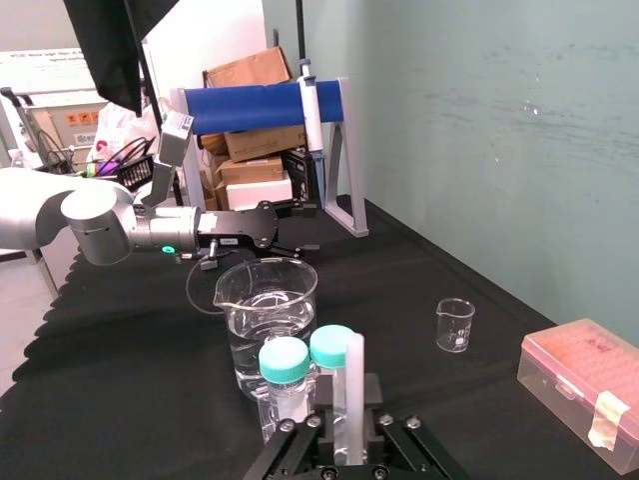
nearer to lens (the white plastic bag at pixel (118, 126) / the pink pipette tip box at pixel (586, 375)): the pink pipette tip box
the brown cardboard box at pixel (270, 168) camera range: 188 cm
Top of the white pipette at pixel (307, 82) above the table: 30 cm
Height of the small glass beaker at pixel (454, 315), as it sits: 5 cm
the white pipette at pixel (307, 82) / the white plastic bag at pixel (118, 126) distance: 105 cm
